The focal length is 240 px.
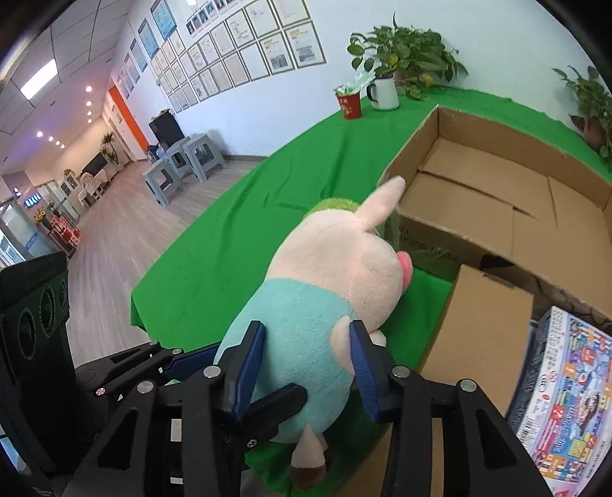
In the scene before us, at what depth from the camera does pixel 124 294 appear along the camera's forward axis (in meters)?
1.788

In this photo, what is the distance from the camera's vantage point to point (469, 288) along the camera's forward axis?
171mm

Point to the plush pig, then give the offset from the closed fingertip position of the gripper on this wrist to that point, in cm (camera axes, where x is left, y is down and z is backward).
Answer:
(325, 291), offset (-0.9, -2.2, 0.1)

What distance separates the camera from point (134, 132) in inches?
147.61

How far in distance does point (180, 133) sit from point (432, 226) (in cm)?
395.4

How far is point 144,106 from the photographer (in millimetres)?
2908

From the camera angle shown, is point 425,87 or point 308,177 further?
point 425,87

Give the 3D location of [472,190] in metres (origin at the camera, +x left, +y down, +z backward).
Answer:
(-0.275, -0.124, -0.303)

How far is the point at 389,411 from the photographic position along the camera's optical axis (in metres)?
0.064

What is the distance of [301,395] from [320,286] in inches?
2.35

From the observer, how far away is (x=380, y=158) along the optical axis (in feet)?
1.389

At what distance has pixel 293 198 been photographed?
0.412m

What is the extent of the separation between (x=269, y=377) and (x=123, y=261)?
2.969m

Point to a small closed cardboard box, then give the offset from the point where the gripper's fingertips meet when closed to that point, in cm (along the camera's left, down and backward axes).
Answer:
(482, 329), offset (-14.4, 1.6, -1.9)

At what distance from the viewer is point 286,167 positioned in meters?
0.498

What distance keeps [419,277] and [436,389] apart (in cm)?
20.3

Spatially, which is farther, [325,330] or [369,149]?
[369,149]

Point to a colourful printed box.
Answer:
[566, 375]

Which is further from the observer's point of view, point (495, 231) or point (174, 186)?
point (174, 186)

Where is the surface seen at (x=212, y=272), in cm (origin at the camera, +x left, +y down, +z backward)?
(15.4, 1.1, -36.2)
